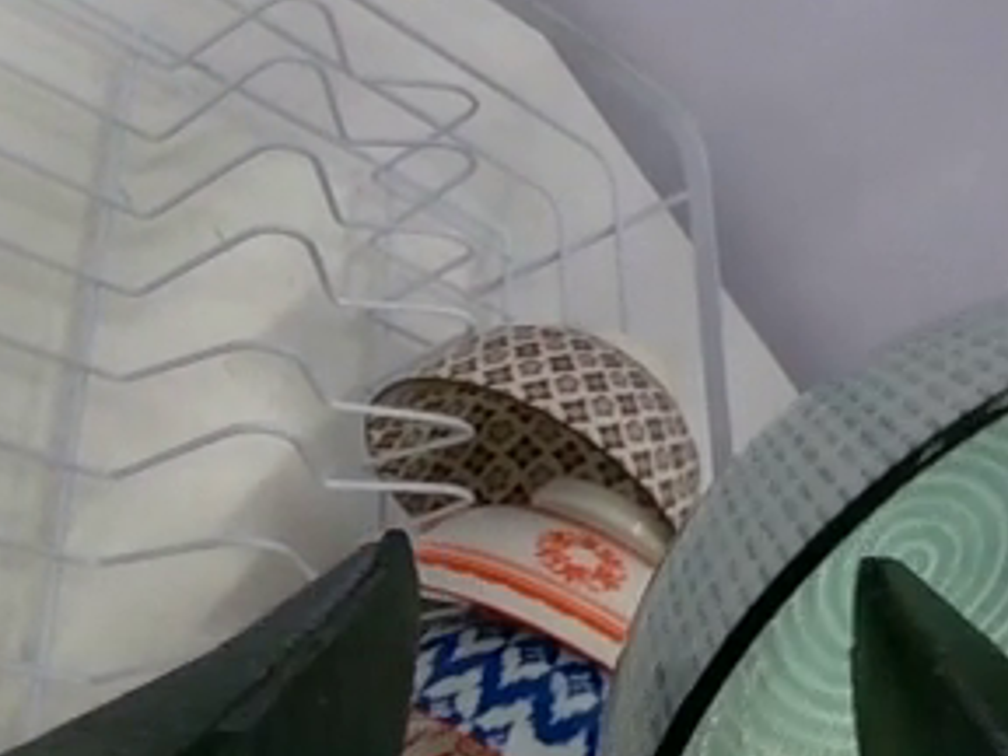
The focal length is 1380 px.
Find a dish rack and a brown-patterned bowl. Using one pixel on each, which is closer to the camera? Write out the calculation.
Dish rack: pixel (43, 138), depth ≈ 43.9 cm
Brown-patterned bowl: pixel (558, 400), depth ≈ 39.8 cm
Comparison: 39.8 < 43.9
Answer: brown-patterned bowl
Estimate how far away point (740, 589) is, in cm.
11.8
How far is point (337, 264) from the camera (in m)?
0.522
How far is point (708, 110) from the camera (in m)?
0.733
